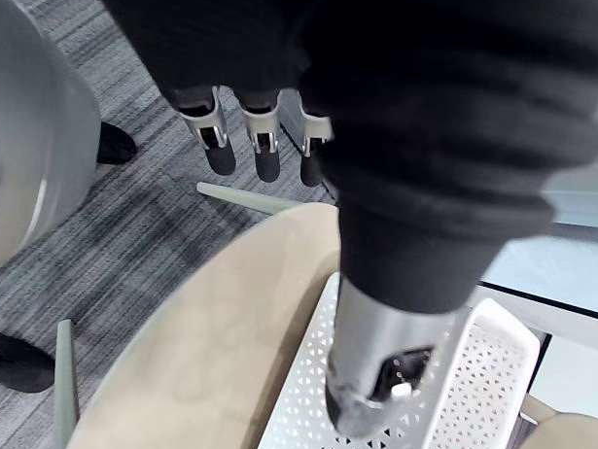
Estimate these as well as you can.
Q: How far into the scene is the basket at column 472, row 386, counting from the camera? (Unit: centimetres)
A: Close to 36.4 cm.
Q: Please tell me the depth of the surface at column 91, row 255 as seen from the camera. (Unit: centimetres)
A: About 55.6 cm from the camera.
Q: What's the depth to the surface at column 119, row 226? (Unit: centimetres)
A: Looks like 57.5 cm.
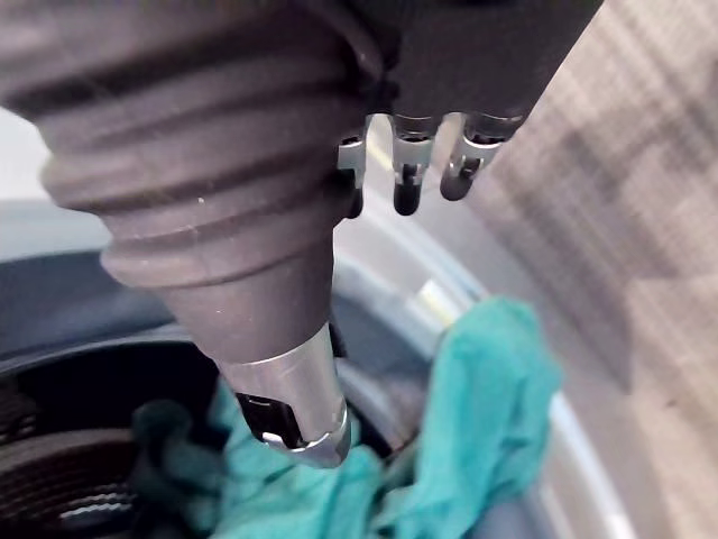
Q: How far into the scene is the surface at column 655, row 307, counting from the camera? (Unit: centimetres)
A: Close to 39.2 cm.
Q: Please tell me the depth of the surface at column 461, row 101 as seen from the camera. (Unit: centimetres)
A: About 7.7 cm from the camera.
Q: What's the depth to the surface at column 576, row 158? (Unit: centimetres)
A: Looks like 36.7 cm.
